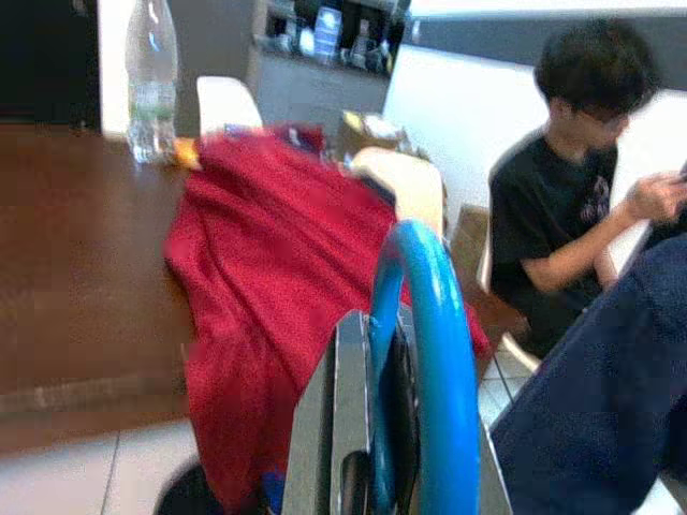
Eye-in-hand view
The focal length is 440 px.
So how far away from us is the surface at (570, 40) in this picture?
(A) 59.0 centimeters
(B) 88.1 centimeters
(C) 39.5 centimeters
B
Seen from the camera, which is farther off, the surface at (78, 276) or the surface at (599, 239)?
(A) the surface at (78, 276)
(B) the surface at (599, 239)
B
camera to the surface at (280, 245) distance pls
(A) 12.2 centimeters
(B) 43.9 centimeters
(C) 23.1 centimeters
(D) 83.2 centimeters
B
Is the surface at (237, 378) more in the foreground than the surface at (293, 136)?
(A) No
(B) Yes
B
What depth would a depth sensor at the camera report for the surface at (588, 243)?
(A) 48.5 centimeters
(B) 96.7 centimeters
B
